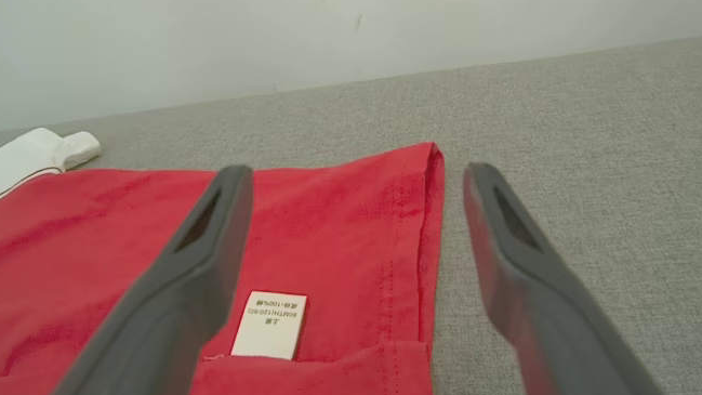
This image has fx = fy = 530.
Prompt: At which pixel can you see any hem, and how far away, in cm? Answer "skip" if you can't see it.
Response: (408, 242), 25.9 cm

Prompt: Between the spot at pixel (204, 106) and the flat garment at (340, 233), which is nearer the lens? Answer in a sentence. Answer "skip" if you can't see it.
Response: Checking the flat garment at (340, 233) against the spot at pixel (204, 106), the one with less depth is the flat garment at (340, 233).

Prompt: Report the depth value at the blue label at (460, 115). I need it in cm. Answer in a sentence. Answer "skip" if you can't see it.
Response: skip

